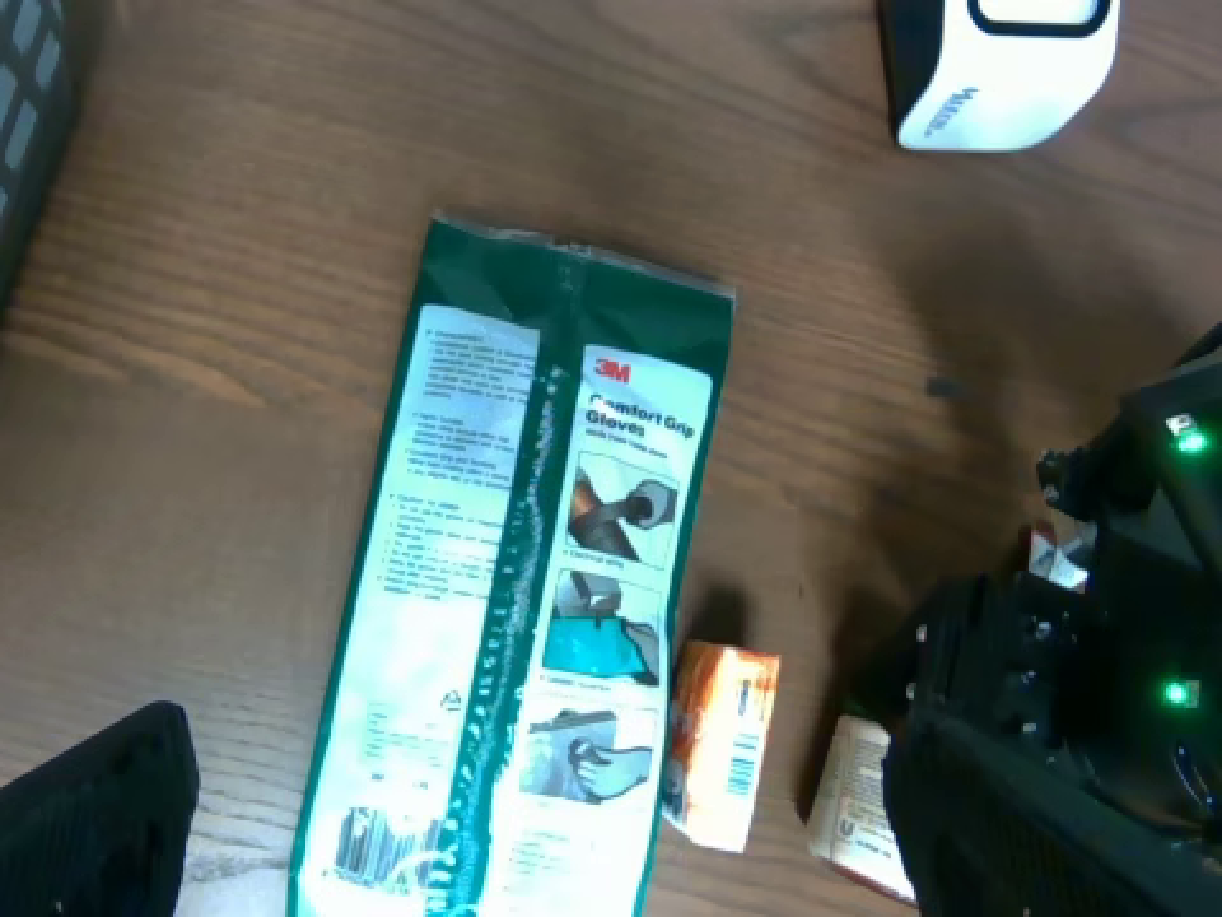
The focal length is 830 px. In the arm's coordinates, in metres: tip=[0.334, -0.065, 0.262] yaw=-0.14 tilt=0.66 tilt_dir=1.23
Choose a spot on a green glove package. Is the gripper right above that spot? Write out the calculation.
Green glove package: at (482, 798)
Going straight down, the gripper lands at: (440, 657)
Error right in the picture: about 0.018 m
Error up in the picture: about -0.053 m
Picture right, in the arm's axes = (cos(yaw), sin(yaw)) = (cos(-0.14), sin(-0.14)) = (0.990, -0.140)
Picture up, in the arm's axes = (-sin(yaw), cos(yaw)) = (0.140, 0.990)
Move = error right * picture right + error up * picture up = 0.018 * (0.990, -0.140) + (-0.053) * (0.140, 0.990) = (0.010, -0.055) m
Target = tip + move = (0.334, -0.065) + (0.010, -0.055) = (0.344, -0.120) m
Length of the move = sqrt(0.010^2 + (-0.055)^2) = 0.056 m
Lined up (within 0.02 m)? 0.056 >= 0.02, so no
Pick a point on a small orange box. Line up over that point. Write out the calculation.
Small orange box: at (724, 673)
Going straight down, the gripper lands at: (440, 657)
Error right in the picture: about 0.110 m
Error up in the picture: about -0.007 m
Picture right, in the arm's axes = (cos(yaw), sin(yaw)) = (cos(-0.14), sin(-0.14)) = (0.990, -0.140)
Picture up, in the arm's axes = (-sin(yaw), cos(yaw)) = (0.140, 0.990)
Move = error right * picture right + error up * picture up = 0.110 * (0.990, -0.140) + (-0.007) * (0.140, 0.990) = (0.108, -0.022) m
Target = tip + move = (0.334, -0.065) + (0.108, -0.022) = (0.442, -0.087) m
Length of the move = sqrt(0.108^2 + (-0.022)^2) = 0.110 m
Lined up before the move (within 0.02 m)? 0.110 >= 0.02, so no
